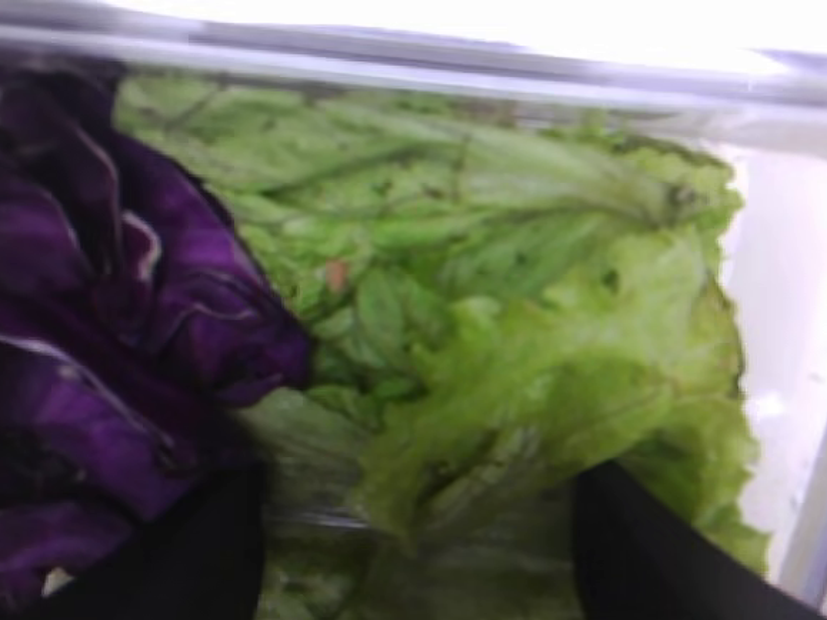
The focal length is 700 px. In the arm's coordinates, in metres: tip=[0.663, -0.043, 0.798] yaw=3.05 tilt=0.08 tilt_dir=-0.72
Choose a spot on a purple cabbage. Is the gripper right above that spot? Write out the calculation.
Purple cabbage: at (90, 357)
Going straight down, the gripper lands at: (420, 514)
Gap right in the image ≈ -0.046 m
Gap up in the image ≈ 0.033 m
Image right, in the arm's axes = (cos(yaw), sin(yaw)) = (cos(3.05), sin(3.05)) = (-0.996, 0.091)
Image up, in the arm's axes = (-sin(yaw), cos(yaw)) = (-0.091, -0.996)
Move = gap right × image right + gap up × image up = -0.046 × (-0.996, 0.091) + 0.033 × (-0.091, -0.996) = (0.043, -0.037) m
Goal = tip + move = (0.663, -0.043) + (0.043, -0.037) = (0.706, -0.080) m
Distance to move = √(0.043² + (-0.037)²) = 0.057 m
Lined up (within 0.02 m)? 0.057 ≥ 0.02, so no
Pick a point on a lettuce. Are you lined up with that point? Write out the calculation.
Lettuce: at (532, 357)
Going straight down, the gripper lands at: (420, 514)
Gap right in the image ≈ 0.015 m
Gap up in the image ≈ 0.037 m
Image right, in the arm's axes = (cos(yaw), sin(yaw)) = (cos(3.05), sin(3.05)) = (-0.996, 0.091)
Image up, in the arm's axes = (-sin(yaw), cos(yaw)) = (-0.091, -0.996)
Move = gap right × image right + gap up × image up = 0.015 × (-0.996, 0.091) + 0.037 × (-0.091, -0.996) = (-0.018, -0.035) m
Goal = tip + move = (0.663, -0.043) + (-0.018, -0.035) = (0.645, -0.078) m
Distance to move = √((-0.018)² + (-0.035)²) = 0.039 m
Lined up (within 0.02 m)? 0.039 ≥ 0.02, so no
